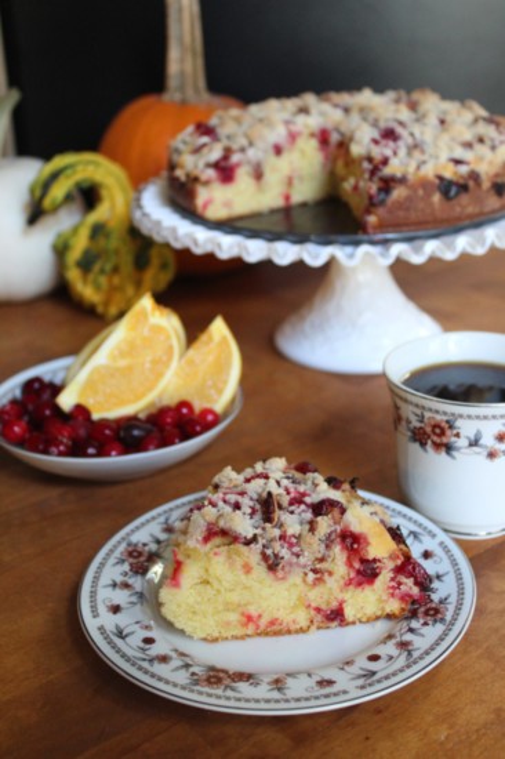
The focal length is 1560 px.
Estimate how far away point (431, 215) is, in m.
0.95
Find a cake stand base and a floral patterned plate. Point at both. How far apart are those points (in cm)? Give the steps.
Cake stand base: at (352, 320), depth ≈ 99.4 cm
Floral patterned plate: at (269, 658), depth ≈ 66.5 cm
Gap in the image plane ≈ 16.6 cm
Depth gap = 99.4 - 66.5 = 32.9 cm
Total distance = sqrt(gap in the image plane^2 + depth gap^2) = sqrt(16.6^2 + 32.9^2) = 36.9 cm
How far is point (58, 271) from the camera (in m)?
1.15
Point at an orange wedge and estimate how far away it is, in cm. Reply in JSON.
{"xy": [127, 362], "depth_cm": 86.6}
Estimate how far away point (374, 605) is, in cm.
67.9
